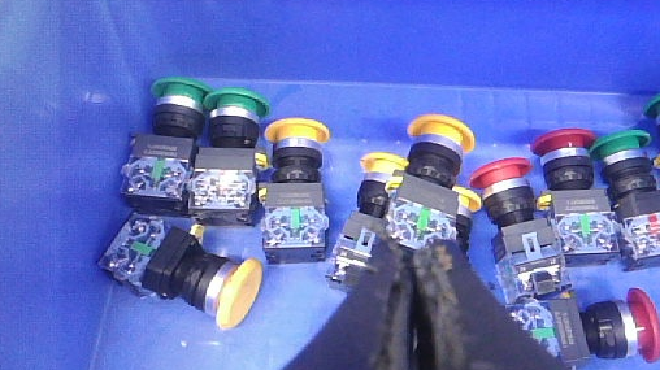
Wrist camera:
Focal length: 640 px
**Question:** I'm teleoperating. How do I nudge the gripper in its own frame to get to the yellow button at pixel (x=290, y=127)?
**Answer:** 6.6 cm left, 5.1 cm down, 25.3 cm forward

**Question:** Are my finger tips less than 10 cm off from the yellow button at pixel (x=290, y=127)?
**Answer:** nope

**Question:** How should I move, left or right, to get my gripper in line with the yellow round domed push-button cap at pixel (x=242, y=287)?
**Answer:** left

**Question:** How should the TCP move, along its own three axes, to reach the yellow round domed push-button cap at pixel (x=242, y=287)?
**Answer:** 8.4 cm left, 11.4 cm down, 18.5 cm forward

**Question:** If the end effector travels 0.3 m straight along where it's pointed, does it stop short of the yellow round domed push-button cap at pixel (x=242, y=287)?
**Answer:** nope

